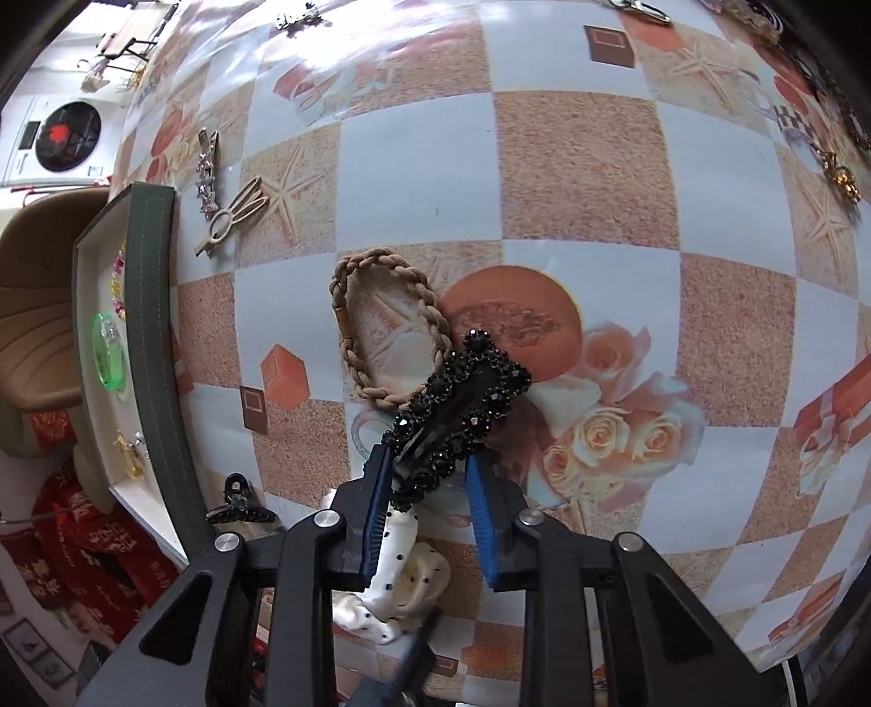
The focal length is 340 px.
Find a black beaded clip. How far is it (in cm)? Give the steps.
Pixel: (457, 414)
Endpoints: (399, 479), (505, 353)
Size in pixels = sqrt((505 - 399)^2 + (479 - 353)^2) = 165 px
Actual size: about 5.9 cm
Distance from the camera = focal length * actual size / size in pixels = 340 * 5.9 / 165 = 12.2 cm
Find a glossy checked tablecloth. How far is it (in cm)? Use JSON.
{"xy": [577, 163], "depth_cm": 9.2}
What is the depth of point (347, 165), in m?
0.12
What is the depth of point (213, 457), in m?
0.19
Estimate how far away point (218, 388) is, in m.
0.17
